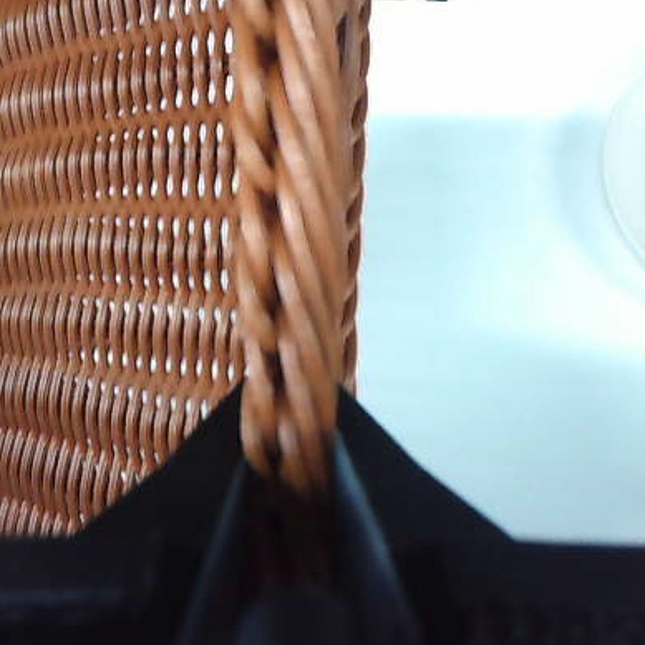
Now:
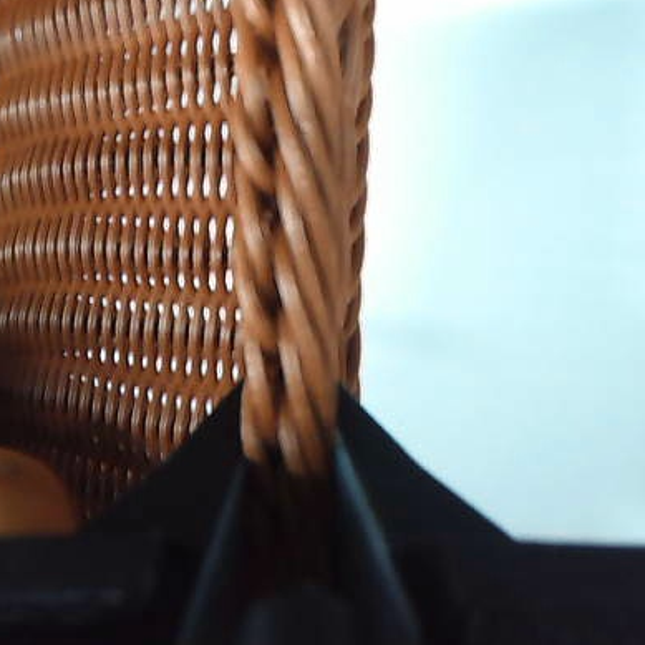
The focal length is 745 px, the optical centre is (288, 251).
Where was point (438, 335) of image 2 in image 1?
hidden
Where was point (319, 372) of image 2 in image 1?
moved
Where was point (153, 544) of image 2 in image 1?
on the gripper
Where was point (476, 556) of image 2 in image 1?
on the gripper
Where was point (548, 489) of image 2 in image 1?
hidden
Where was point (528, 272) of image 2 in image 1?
hidden
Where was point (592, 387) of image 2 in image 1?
hidden
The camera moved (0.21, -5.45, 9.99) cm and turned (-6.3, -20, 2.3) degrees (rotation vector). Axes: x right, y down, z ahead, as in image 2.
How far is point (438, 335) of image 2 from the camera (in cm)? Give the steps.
Match in image 1: hidden, so can't triangulate
Depth ≈ 36.5 cm
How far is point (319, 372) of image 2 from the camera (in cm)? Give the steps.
Match in image 1: it moved, so can't triangulate
Depth ≈ 10.5 cm
